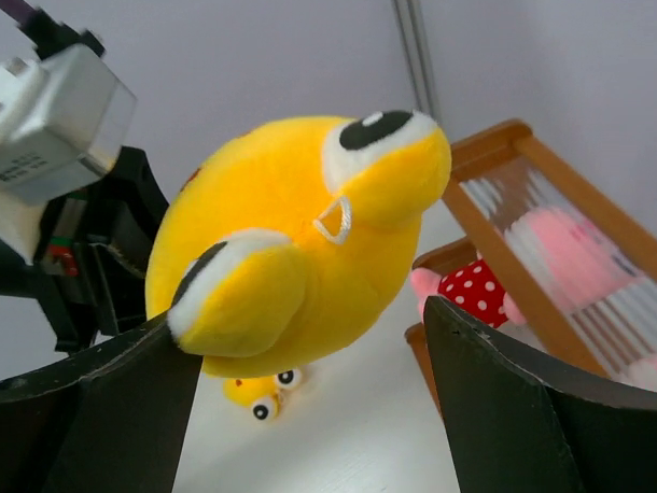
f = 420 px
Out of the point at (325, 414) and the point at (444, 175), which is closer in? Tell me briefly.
The nearer one is the point at (444, 175).
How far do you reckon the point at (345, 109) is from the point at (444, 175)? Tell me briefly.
It's about 61.8 cm.
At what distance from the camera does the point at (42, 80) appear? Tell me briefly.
Looks like 12.1 cm.
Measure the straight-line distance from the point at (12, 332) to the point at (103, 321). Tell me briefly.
About 56.5 cm, straight-line.
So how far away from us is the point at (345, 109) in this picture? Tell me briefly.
Close to 70.9 cm.
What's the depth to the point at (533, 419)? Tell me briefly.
It's 7.5 cm away.
